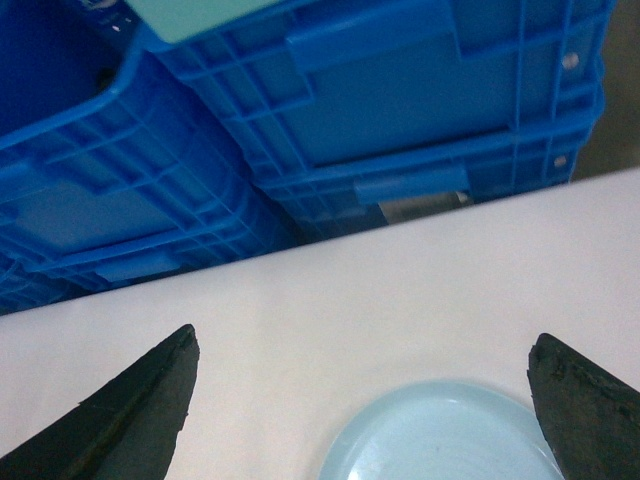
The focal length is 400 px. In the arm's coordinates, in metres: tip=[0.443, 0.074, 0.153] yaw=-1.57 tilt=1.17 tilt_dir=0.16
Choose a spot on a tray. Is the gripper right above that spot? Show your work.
Tray: at (439, 440)
Spot straight below the gripper: (457, 462)
Gap right in the image ≈ -0.009 m
Gap up in the image ≈ 0.014 m
Image right, in the arm's axes = (cos(yaw), sin(yaw)) = (cos(-1.57), sin(-1.57)) = (0.001, -1.000)
Image up, in the arm's axes = (-sin(yaw), cos(yaw)) = (1.000, 0.001)
Move = gap right · image right + gap up · image up = -0.009 · (0.001, -1.000) + 0.014 · (1.000, 0.001) = (0.014, 0.009) m
New position = tip + move = (0.443, 0.074) + (0.014, 0.009) = (0.457, 0.083) m
Length of the move = √(0.014² + 0.009²) = 0.017 m
Lined up (within 0.02 m)? 0.017 < 0.02, so yes
